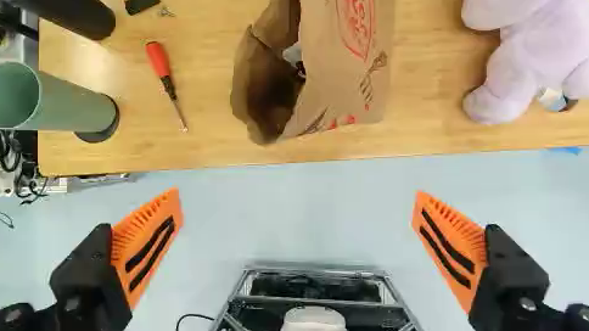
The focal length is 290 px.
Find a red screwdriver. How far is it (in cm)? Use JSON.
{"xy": [157, 56], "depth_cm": 51.4}
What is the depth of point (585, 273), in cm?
110.6
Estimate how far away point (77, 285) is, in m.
0.104
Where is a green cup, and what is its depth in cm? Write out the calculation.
Location: (20, 99)
Endpoints: (44, 130), (51, 75)
Size in pixels = √((51 - 44)² + (130 - 75)²) = 55 px
True size ≈ 7.5 cm
Distance from the camera = focal length · true size / size in pixels = 290 · 7.5 / 55 = 39.5 cm
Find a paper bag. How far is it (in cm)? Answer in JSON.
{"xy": [330, 9], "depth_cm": 26.4}
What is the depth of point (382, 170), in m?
1.188
